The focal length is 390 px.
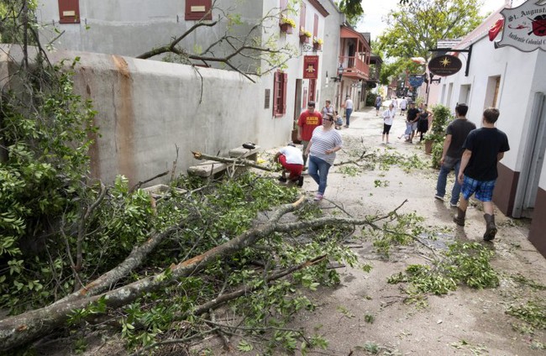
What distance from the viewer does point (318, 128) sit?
7.02 metres

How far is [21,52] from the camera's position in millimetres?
3900

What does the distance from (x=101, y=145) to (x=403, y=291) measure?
4.02 meters

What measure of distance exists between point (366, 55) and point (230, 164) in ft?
108

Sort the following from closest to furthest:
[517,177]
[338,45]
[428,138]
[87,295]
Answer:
[87,295] → [517,177] → [428,138] → [338,45]

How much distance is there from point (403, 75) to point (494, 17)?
69.3 meters

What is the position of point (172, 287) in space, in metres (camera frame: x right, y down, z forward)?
(-0.87, 0.95, 3.38)

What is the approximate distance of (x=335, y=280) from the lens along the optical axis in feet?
13.4

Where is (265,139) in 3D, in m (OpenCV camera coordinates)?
(-0.24, -1.17, 11.96)

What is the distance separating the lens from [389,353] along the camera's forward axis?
3.08 metres

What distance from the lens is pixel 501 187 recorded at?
683 cm

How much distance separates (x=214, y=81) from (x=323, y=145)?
2.79m

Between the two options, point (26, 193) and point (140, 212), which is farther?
point (140, 212)

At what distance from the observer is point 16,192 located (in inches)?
133

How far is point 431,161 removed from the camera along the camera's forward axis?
11250 mm

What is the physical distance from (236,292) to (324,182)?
3.72 m

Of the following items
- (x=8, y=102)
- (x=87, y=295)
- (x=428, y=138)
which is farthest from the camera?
(x=428, y=138)

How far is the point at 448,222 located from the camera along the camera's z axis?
20.5 feet

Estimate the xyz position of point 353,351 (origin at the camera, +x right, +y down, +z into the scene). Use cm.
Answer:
(64, 138, 311)

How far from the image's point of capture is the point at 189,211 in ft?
14.8

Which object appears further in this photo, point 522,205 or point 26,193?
point 522,205

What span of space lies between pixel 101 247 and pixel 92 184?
1.00 meters
